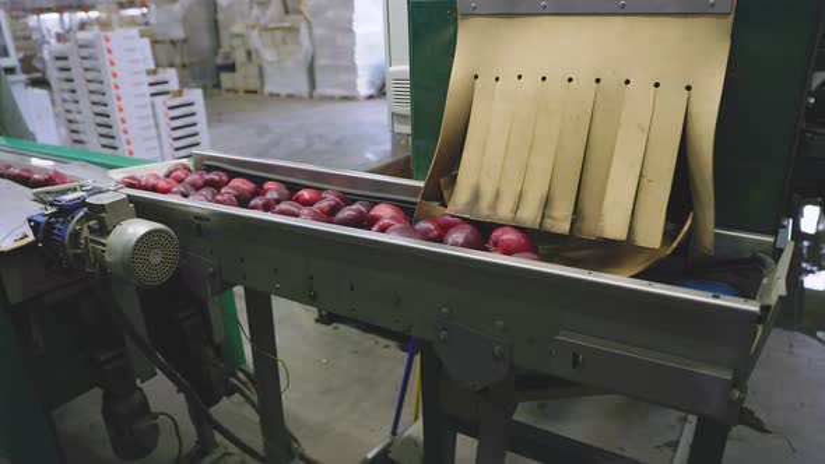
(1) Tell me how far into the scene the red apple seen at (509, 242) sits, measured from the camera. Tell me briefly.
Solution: About 1.30 m.
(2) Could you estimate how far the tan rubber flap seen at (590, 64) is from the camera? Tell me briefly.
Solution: I'd say 1.32 m.
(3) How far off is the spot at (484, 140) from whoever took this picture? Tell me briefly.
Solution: I'd say 1.40 m.
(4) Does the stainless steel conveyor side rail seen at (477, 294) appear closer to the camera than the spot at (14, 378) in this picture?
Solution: Yes.
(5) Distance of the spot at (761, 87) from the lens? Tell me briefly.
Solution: Somewhere near 1.29 m.
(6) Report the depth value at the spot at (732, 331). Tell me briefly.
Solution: 1.03 m.
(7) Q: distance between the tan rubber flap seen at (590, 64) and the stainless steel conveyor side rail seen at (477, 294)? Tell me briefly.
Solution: It comes to 0.46 m.
